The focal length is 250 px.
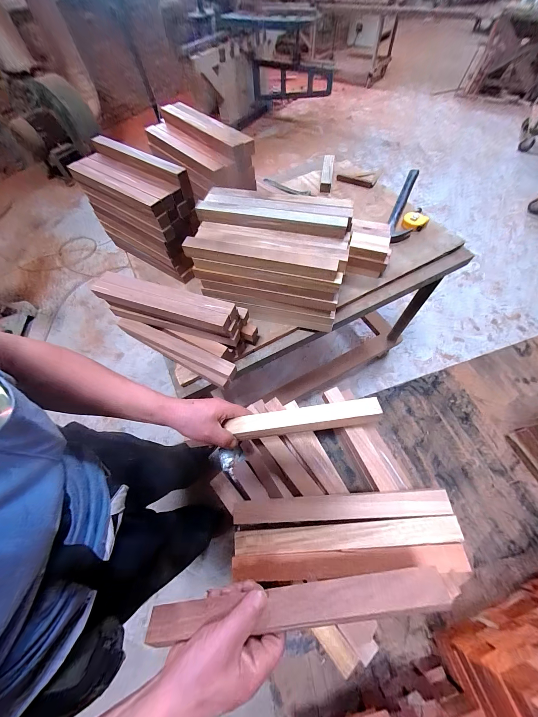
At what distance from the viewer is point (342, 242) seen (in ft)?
1.64

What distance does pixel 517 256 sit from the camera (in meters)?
1.67

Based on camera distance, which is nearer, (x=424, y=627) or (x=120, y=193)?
(x=424, y=627)

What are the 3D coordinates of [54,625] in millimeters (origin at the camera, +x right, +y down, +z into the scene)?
(-224, 276, 278)

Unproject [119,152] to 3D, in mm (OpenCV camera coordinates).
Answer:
(-384, -533, 614)

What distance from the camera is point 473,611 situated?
0.41m

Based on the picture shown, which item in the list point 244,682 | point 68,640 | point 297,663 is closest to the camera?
point 244,682

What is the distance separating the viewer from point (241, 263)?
51.6 centimetres

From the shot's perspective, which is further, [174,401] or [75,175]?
[75,175]

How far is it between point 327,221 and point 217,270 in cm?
25.3

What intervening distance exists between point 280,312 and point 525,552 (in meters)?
0.64

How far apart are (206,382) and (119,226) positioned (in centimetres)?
52.7

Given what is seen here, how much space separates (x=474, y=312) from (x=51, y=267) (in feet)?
9.39

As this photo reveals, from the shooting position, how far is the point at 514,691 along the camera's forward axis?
25.1 cm

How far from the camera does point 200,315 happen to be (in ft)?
1.66

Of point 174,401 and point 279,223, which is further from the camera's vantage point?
point 279,223

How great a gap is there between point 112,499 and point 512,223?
2782mm

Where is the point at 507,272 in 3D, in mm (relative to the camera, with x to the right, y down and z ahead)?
(1584, -592, 1629)

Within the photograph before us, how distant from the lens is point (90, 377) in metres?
0.36

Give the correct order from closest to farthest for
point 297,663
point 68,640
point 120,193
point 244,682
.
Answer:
point 244,682
point 68,640
point 297,663
point 120,193

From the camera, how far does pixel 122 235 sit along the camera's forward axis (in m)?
0.73

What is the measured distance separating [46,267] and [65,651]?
226.4 centimetres

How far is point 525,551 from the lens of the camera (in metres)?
0.45
